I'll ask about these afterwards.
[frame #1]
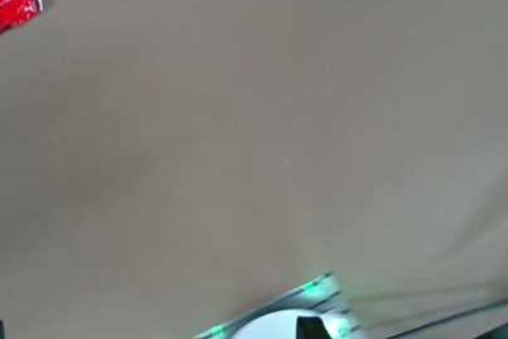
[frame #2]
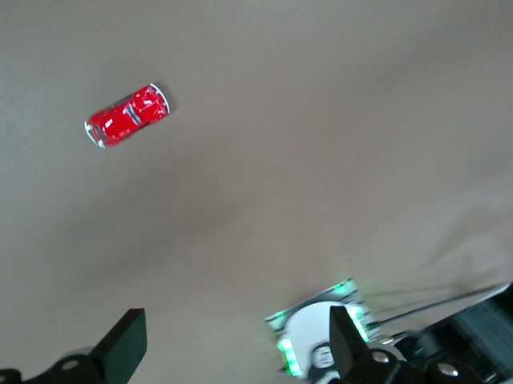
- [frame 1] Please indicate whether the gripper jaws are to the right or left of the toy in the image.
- Right.
